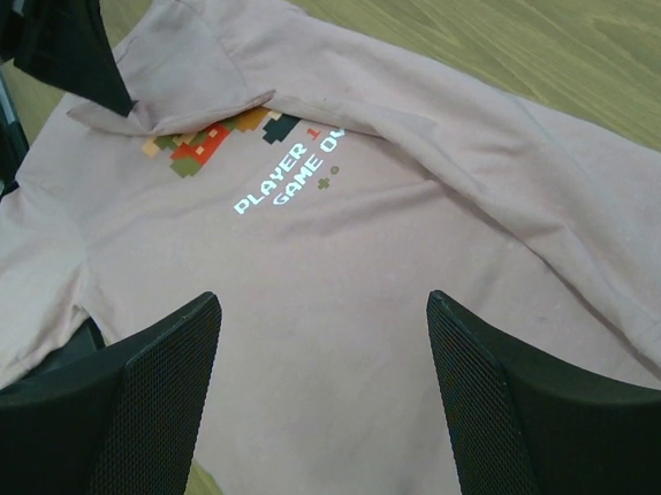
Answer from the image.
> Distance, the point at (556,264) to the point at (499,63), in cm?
Approx. 16.6 centimeters.
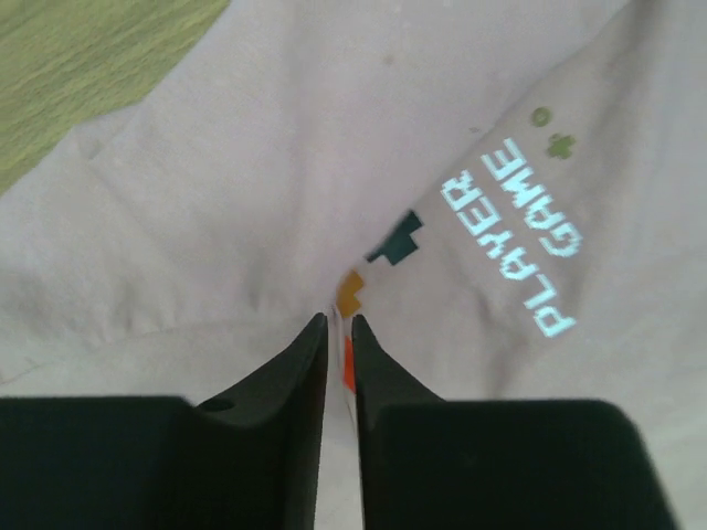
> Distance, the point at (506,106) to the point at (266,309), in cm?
Approx. 12.6 centimeters.
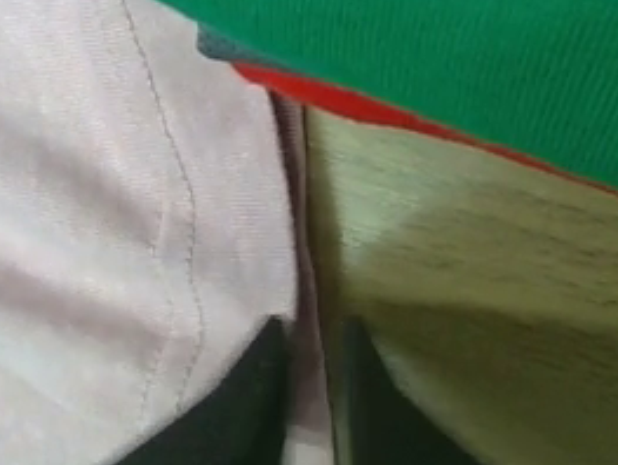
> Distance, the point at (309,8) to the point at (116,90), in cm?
Approx. 8.8 centimeters.
